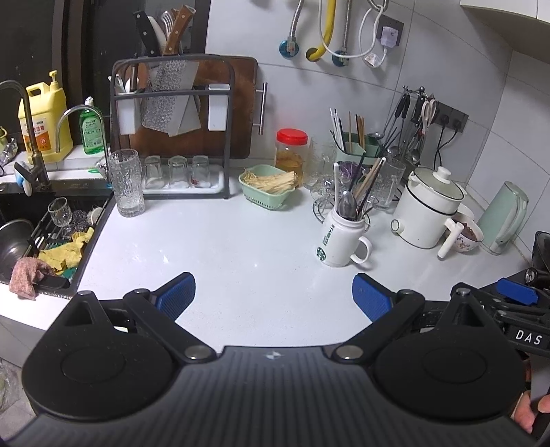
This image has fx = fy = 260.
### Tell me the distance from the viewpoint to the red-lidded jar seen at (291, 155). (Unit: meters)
I'd say 0.729 meters.

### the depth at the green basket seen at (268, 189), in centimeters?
Its depth is about 67.5 centimeters.

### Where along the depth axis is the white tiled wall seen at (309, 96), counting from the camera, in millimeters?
The depth is 718 millimeters.

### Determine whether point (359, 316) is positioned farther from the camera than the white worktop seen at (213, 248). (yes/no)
No.

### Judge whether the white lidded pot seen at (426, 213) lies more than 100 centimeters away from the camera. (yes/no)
No.

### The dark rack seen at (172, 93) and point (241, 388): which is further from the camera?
My answer is the dark rack seen at (172, 93).

